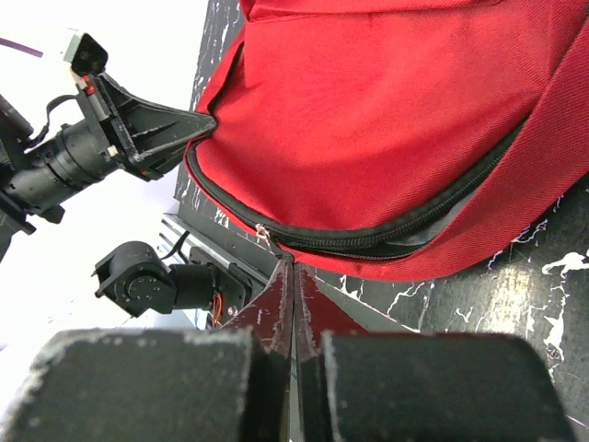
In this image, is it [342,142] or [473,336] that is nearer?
[473,336]

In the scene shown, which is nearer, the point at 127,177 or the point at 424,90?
the point at 424,90

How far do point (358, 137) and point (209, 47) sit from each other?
0.536 m

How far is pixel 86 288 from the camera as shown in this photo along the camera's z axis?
710 mm

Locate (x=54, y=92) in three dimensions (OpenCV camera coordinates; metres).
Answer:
(-0.413, -0.225, 0.605)

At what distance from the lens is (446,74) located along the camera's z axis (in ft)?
0.647

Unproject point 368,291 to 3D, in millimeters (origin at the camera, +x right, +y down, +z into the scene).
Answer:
(59, 55, 301)

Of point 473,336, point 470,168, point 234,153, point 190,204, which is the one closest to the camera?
point 473,336

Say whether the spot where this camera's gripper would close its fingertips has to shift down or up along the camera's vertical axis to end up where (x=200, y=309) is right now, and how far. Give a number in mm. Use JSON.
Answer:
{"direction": "down", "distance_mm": 110}

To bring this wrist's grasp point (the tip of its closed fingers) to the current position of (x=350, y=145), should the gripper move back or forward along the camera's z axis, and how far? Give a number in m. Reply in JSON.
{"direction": "forward", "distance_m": 0.081}

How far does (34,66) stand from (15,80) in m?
0.037

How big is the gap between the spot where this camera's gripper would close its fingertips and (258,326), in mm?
67

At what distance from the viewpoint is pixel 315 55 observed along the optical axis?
0.271 m

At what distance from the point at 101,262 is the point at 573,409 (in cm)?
46.5

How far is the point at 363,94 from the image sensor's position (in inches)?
9.46

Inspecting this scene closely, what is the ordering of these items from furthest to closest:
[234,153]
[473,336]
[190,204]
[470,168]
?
1. [190,204]
2. [234,153]
3. [470,168]
4. [473,336]

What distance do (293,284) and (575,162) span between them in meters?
0.148

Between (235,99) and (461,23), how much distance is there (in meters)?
0.208

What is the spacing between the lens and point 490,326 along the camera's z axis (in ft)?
0.724

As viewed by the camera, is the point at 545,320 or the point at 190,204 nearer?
the point at 545,320

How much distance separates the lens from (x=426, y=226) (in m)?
0.203

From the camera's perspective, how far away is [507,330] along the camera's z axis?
0.213m

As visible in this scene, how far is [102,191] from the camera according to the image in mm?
683

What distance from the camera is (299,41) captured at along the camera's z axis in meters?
0.279

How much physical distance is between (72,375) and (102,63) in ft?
1.444

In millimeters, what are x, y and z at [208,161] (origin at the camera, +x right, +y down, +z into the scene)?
(-78, -55, 315)

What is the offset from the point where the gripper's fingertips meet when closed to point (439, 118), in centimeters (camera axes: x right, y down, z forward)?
(8.0, -7.9, 5.1)
